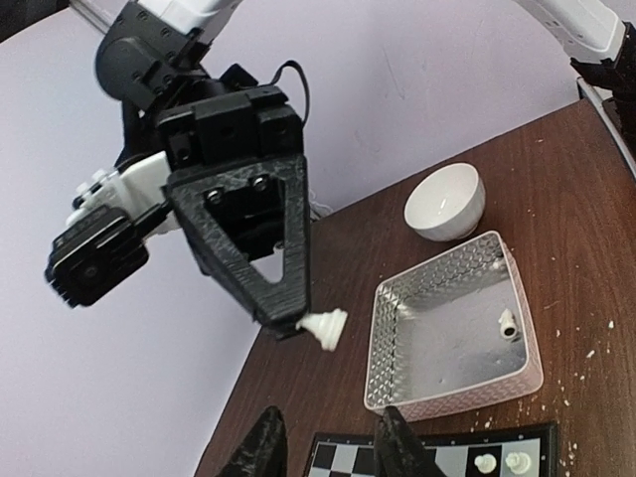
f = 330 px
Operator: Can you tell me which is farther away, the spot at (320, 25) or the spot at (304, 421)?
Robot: The spot at (320, 25) sits farther back.
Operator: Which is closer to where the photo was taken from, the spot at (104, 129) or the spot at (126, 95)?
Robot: That would be the spot at (126, 95).
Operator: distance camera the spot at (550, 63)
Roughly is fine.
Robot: About 434 mm.
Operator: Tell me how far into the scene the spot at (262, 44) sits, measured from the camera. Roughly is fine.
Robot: I'd say 594 mm.
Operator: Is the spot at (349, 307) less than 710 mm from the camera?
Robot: yep
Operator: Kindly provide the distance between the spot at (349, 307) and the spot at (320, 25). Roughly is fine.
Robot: 513 mm
